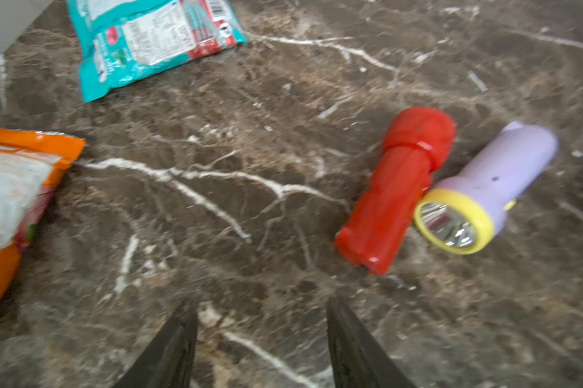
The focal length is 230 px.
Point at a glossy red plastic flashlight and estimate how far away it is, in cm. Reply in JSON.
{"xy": [421, 132], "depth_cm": 17.0}
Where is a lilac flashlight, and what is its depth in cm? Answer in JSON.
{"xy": [460, 215], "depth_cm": 15.9}
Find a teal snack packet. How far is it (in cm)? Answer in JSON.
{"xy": [150, 23], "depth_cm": 22.4}
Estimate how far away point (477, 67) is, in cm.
24.8
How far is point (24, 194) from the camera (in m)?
0.164
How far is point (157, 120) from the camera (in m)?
0.217
